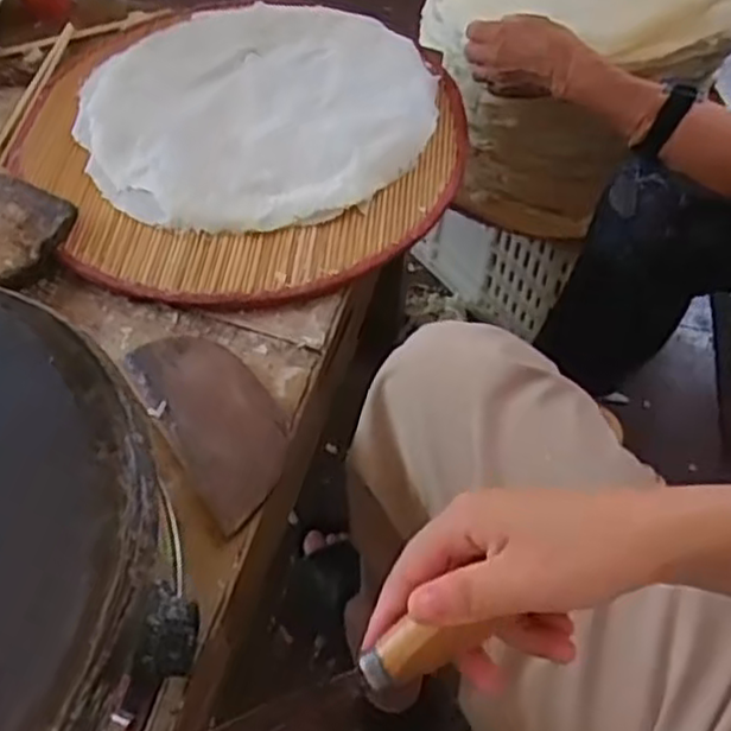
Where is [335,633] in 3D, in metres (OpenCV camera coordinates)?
(-0.036, 0.297, 0.969)

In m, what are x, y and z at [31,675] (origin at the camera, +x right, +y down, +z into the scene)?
(-0.151, 0.139, 0.384)

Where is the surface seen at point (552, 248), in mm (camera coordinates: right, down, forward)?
(234, -148, 1053)

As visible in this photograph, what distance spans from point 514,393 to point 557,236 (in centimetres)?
49.1

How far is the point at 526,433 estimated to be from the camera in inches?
21.53

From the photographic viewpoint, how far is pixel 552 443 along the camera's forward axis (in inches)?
21.64

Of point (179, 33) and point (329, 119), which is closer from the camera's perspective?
point (329, 119)

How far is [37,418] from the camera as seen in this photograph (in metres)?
0.460

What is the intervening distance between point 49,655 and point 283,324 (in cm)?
34.3

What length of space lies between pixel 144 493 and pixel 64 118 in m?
0.518

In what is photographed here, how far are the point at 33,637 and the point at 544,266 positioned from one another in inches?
32.81

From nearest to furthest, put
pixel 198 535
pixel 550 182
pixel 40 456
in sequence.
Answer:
1. pixel 40 456
2. pixel 198 535
3. pixel 550 182

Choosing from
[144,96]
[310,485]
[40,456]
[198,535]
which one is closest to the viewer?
[40,456]

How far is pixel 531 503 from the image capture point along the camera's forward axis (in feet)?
1.198

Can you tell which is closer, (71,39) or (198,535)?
(198,535)

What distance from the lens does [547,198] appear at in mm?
1002

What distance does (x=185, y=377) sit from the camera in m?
0.636

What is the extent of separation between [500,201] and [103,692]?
0.770 m

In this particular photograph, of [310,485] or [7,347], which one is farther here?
[310,485]

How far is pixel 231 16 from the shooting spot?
2.962 ft

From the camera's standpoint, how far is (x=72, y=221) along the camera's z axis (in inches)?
28.11

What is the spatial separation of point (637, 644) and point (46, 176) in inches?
25.01

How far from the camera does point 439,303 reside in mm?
1247
